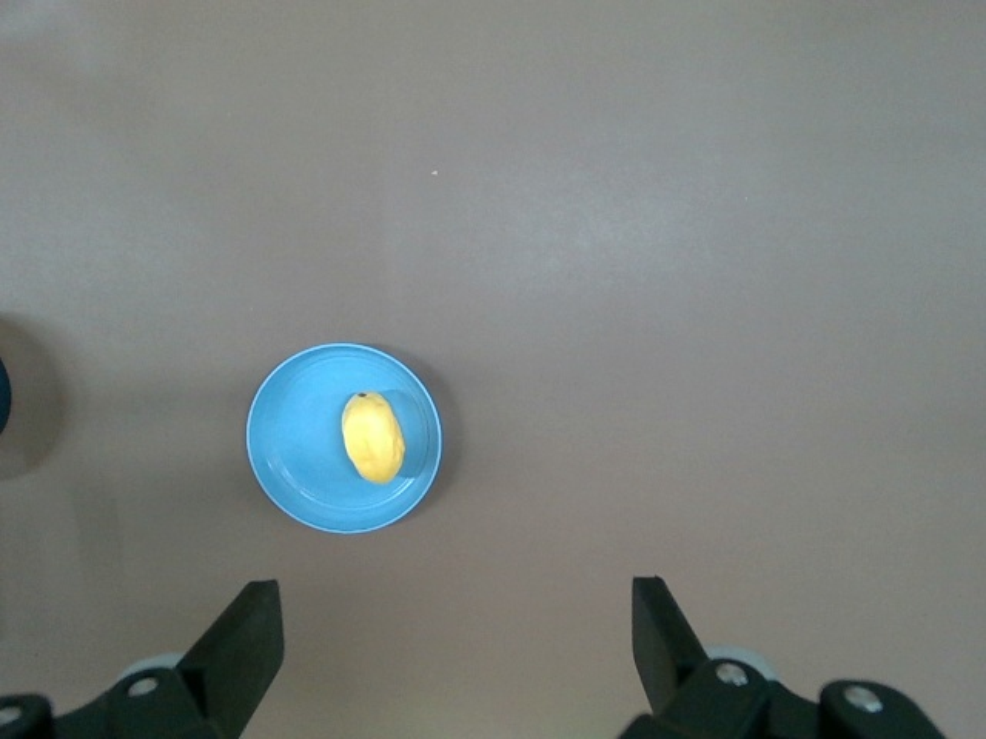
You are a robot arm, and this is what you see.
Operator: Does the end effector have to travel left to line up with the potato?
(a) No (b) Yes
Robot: b
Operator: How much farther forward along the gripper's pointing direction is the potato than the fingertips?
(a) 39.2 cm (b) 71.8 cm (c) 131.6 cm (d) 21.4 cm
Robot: a
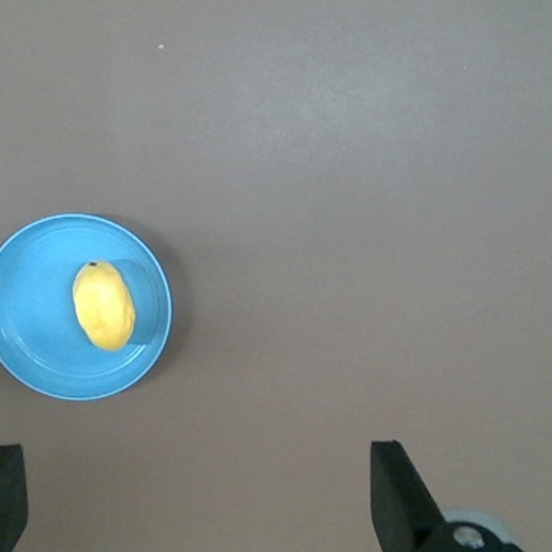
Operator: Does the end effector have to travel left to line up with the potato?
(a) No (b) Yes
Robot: b
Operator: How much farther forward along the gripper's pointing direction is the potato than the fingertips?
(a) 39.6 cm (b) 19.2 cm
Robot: a
